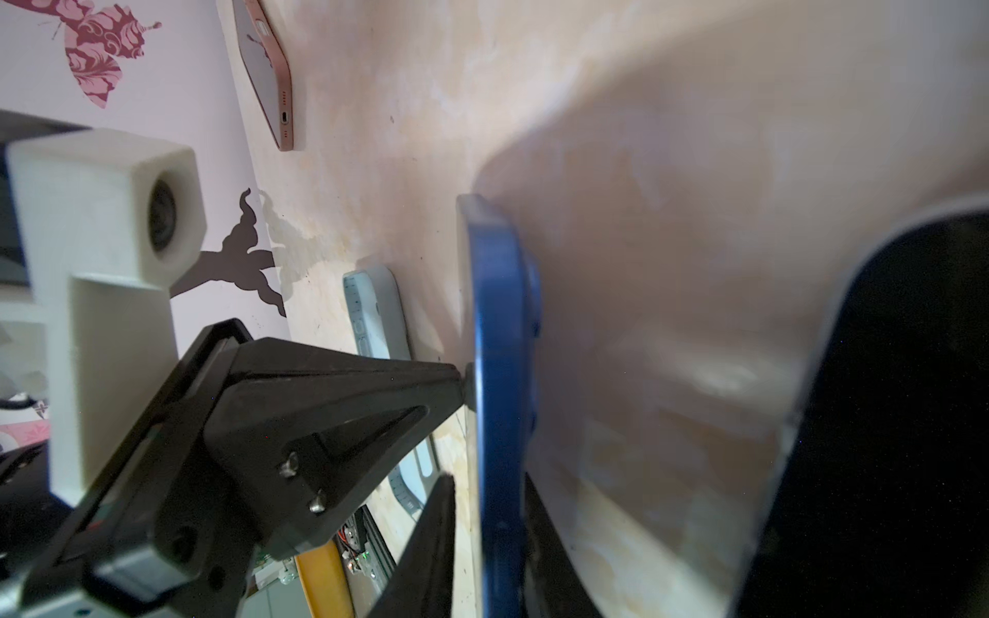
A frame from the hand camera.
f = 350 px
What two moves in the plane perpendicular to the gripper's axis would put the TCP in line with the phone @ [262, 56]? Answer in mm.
It's 179 mm left and 125 mm up.
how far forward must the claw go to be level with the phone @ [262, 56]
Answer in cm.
Approximately 26.5 cm.
